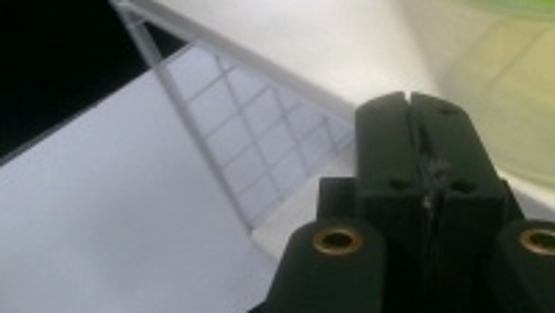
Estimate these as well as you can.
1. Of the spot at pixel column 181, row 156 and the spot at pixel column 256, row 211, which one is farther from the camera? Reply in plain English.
The spot at pixel column 181, row 156 is the farther one.
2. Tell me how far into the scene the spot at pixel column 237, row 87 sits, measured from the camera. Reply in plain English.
The depth is 50.9cm.
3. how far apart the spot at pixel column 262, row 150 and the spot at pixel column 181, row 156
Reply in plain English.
Somewhere around 6.6cm.
